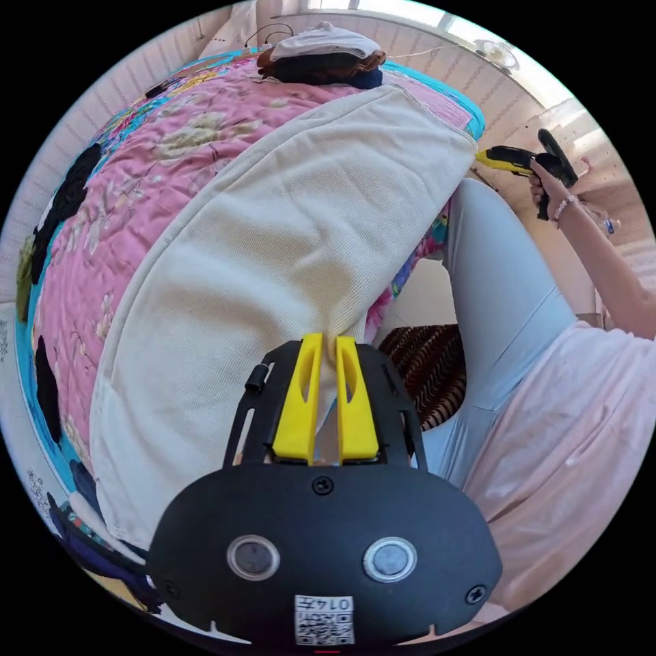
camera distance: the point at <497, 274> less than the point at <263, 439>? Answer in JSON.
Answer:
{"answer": false}
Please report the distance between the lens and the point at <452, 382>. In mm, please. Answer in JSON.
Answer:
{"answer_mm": 317}
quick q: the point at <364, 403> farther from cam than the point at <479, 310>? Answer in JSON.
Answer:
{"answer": false}
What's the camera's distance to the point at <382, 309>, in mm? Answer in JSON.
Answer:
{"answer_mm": 273}
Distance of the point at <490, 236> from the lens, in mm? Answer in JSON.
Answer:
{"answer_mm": 218}
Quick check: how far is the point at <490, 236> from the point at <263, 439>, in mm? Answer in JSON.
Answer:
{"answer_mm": 372}
